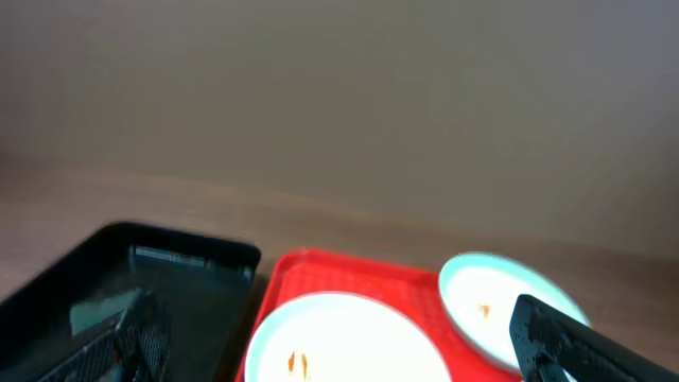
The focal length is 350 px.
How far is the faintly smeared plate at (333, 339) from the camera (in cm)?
35.4
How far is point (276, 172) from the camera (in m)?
0.619
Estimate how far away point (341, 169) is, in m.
0.621
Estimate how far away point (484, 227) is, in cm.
68.5
